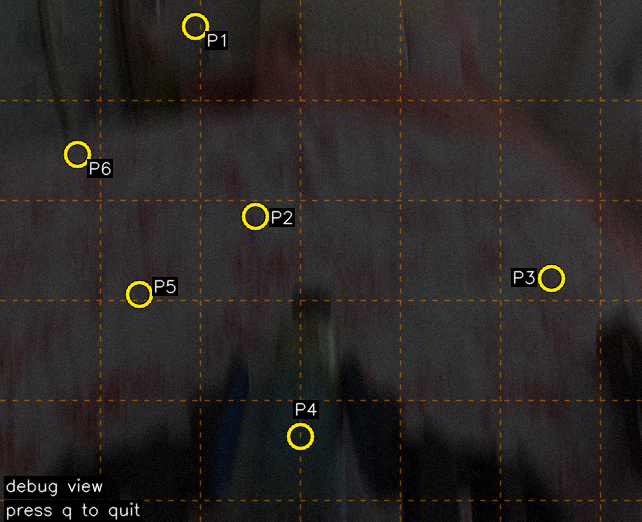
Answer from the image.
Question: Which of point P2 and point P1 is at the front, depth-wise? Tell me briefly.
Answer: Point P2.

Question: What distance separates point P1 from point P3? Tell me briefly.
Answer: About 217.8 cm.

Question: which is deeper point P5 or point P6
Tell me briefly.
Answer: Point P6, by depth.

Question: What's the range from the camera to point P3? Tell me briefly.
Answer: Approximately 19.0 cm.

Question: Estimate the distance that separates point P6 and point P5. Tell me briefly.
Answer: Somewhere around 22.2 cm.

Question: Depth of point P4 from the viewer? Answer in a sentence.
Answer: Point P4 sits about 8.3 cm away.

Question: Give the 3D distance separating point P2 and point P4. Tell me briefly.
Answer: 13.8 cm or so.

